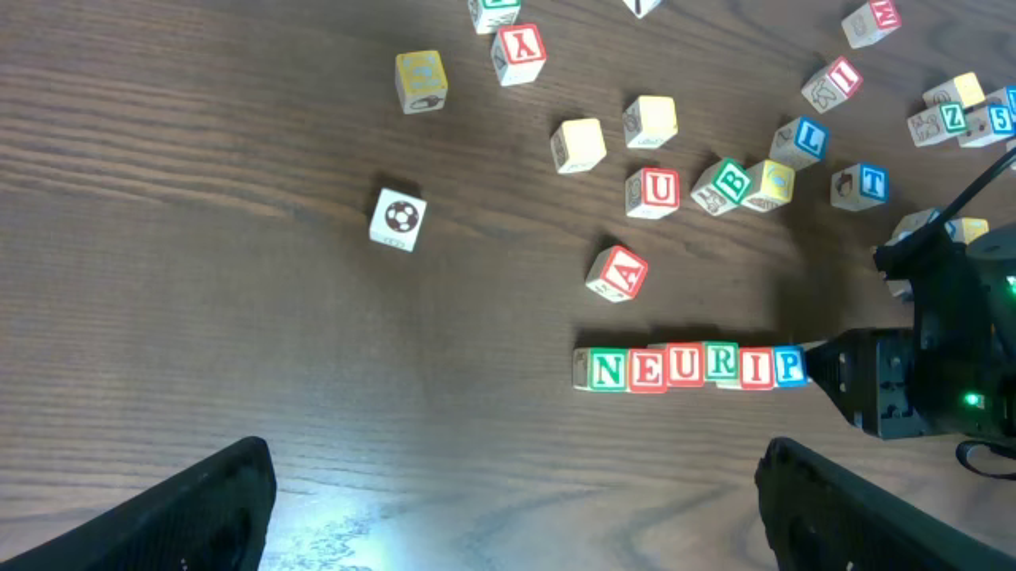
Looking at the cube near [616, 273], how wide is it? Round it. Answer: 4 cm
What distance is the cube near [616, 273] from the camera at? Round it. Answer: 37 cm
